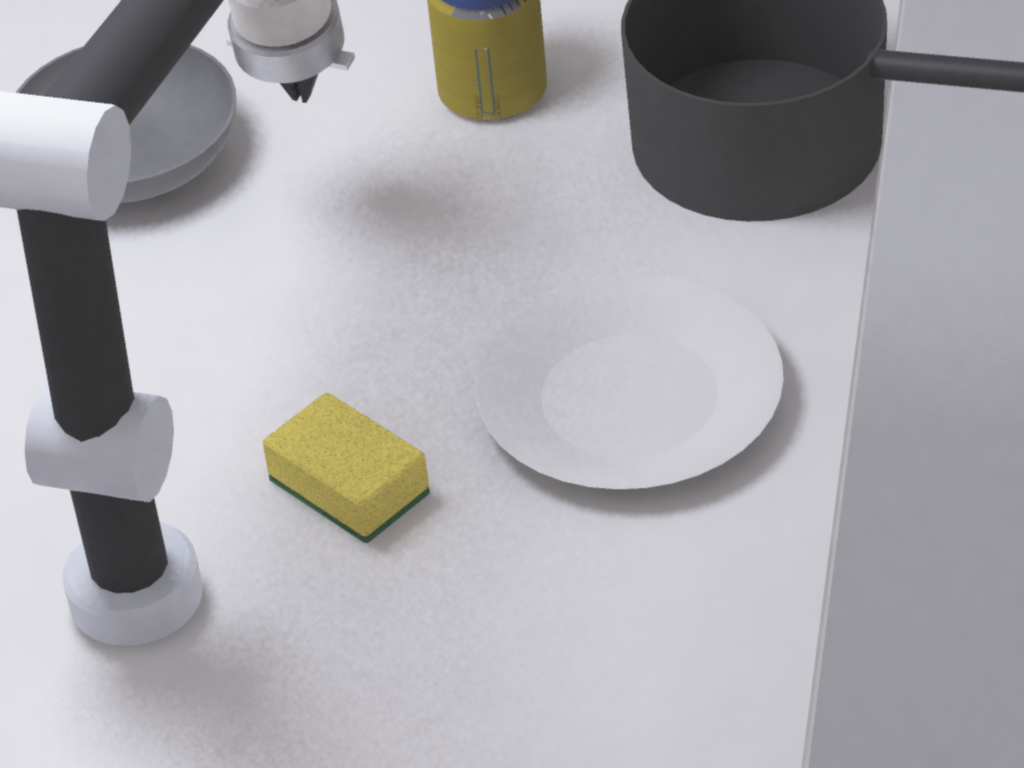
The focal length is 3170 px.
Along the camera's viewing axis, the plate at x=628, y=381 is 2.27 m out.
Between the pot at x=765, y=66 and pixel x=379, y=541, the one closer to the camera is pixel x=379, y=541.
In camera coordinates, pixel x=775, y=21 has a depth of 2.50 m.
The real-world distance between the pot at x=765, y=66 and the plate at x=628, y=381 is approximately 0.37 m.
The distance separating pixel x=743, y=61 and the sponge at x=346, y=467 is roughly 0.55 m.
Seen from the camera, the sponge at x=346, y=467 lies at a depth of 2.18 m.
The distance from the camera to pixel x=140, y=434 is 2.02 m.
The vector from pixel x=140, y=434 to pixel x=775, y=21 has a length of 0.73 m.
